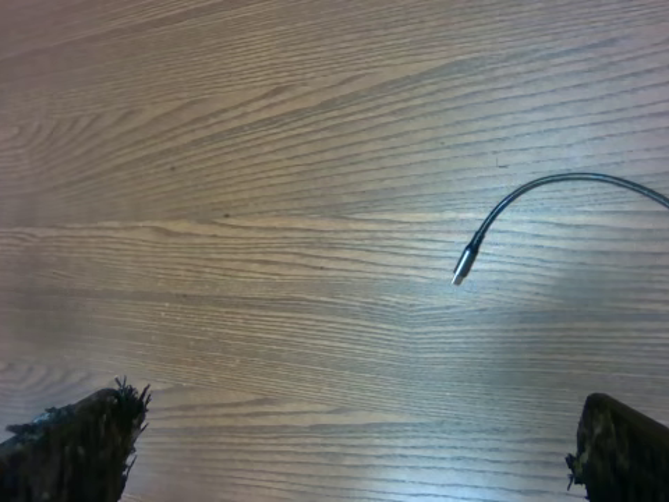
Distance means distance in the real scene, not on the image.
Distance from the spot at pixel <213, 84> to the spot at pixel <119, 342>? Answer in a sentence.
The vector from the spot at pixel <119, 342> to the spot at pixel <213, 84> has a length of 11.2 inches.

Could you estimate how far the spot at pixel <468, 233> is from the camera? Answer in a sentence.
The spot at pixel <468, 233> is at a depth of 13.5 inches.

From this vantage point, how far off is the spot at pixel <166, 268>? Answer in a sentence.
Looking through the camera, the spot at pixel <166, 268> is about 18.3 inches away.

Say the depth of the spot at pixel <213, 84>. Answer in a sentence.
The spot at pixel <213, 84> has a depth from the camera of 17.5 inches.

